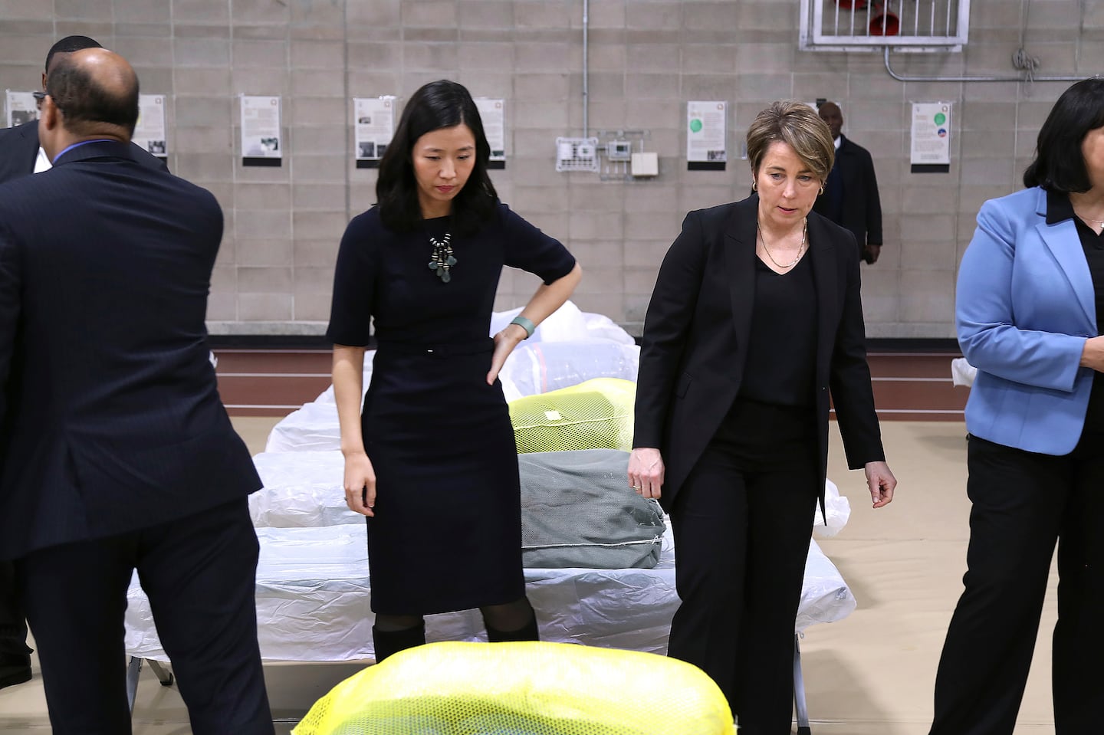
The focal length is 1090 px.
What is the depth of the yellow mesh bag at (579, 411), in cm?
342.0
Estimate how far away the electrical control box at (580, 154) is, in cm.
891.4
